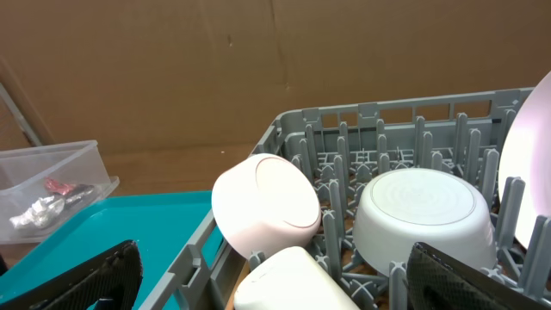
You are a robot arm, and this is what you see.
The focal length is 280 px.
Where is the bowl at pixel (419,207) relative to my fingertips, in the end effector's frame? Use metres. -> Right 0.118 m, down 0.062 m and forward 0.116 m.
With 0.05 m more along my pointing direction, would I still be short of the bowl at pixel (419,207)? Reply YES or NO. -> YES.
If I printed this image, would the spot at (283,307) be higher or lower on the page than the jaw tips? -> Lower.
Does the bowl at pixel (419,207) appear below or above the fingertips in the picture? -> Above.
